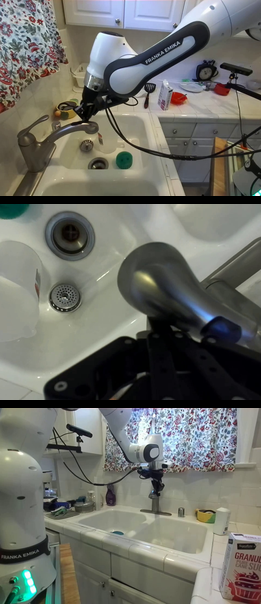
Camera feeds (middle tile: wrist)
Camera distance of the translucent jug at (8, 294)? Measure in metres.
The translucent jug at (8, 294) sits about 0.342 metres away.
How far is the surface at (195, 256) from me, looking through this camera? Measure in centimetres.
36.5 centimetres, roughly.
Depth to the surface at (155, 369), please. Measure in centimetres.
Approximately 8.9 centimetres.
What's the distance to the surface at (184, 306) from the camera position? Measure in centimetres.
About 14.4 centimetres.
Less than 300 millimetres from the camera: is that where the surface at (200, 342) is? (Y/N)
Y.
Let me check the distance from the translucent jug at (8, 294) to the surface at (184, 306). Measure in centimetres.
Straight line: 32.2 centimetres.
